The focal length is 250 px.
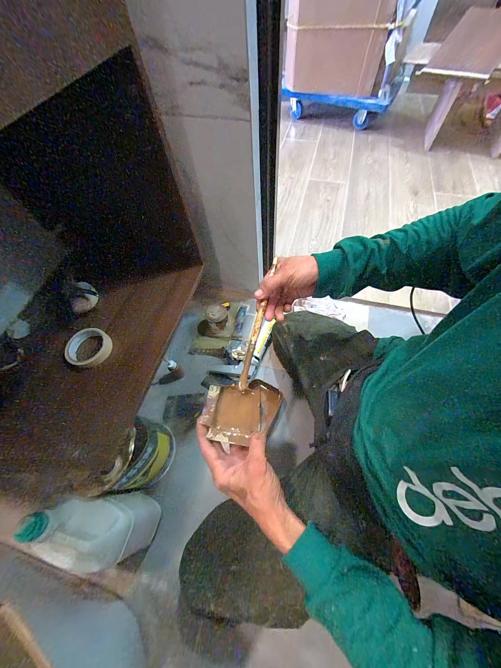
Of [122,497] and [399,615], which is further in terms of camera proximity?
[122,497]

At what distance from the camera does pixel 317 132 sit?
5.286 feet

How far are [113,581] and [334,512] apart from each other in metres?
0.567

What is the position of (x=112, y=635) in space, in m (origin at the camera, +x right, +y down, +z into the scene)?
(-0.287, 0.632, 0.556)

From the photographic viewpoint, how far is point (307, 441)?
76.2cm

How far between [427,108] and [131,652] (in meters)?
2.959

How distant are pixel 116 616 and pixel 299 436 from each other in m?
0.571

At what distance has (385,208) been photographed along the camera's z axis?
1141 millimetres

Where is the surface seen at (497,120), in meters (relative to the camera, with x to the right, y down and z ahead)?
(1.356, -1.169, 1.269)

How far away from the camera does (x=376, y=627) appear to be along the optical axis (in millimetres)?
270

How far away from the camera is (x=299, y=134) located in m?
1.623

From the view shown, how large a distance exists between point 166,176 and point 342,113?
5.634ft

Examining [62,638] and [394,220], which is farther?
[394,220]

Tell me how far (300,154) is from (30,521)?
6.692 ft

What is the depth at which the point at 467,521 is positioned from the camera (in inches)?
9.92

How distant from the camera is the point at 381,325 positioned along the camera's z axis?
88.7cm

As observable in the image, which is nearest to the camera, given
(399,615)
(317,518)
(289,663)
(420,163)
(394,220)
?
(399,615)

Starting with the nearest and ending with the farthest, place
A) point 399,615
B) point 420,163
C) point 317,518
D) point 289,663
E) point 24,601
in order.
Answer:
point 399,615, point 317,518, point 24,601, point 289,663, point 420,163

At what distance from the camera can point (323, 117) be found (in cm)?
162.0

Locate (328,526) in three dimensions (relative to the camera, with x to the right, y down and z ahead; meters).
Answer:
(0.124, 0.301, 0.396)

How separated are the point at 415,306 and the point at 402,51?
63.23 inches

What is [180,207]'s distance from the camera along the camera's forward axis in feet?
2.195

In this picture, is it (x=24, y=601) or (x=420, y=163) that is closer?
(x=24, y=601)
